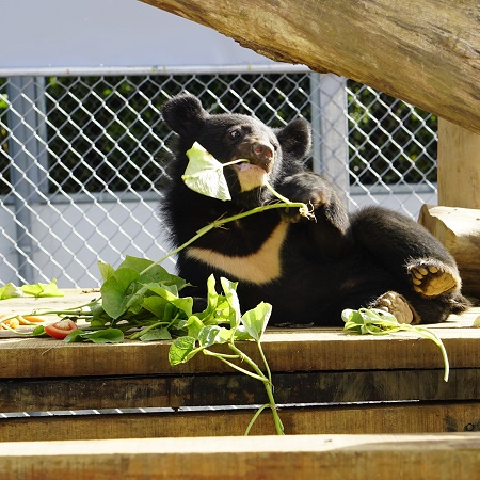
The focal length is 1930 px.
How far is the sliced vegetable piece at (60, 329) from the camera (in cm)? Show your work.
Edge pixels: (46, 334), (77, 325)
Real size ≈ 9.6 cm
Apparent size = √((77 − 46)² + (334 − 325)²) = 32 px
Depth = focal length × real size / apparent size = 1930 × 9.6 / 32 = 579.0 cm
